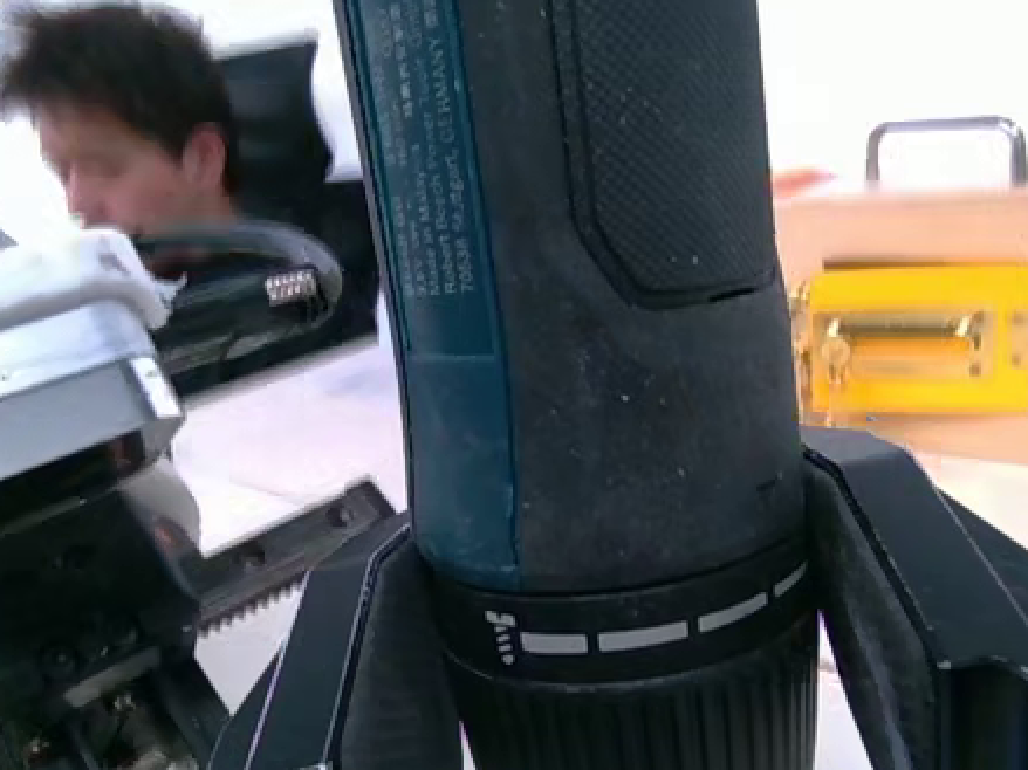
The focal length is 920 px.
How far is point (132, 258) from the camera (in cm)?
11.6
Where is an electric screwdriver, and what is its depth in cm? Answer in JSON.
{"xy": [558, 73], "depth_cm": 6.7}
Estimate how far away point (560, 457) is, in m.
0.074
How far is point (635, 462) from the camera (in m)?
0.074
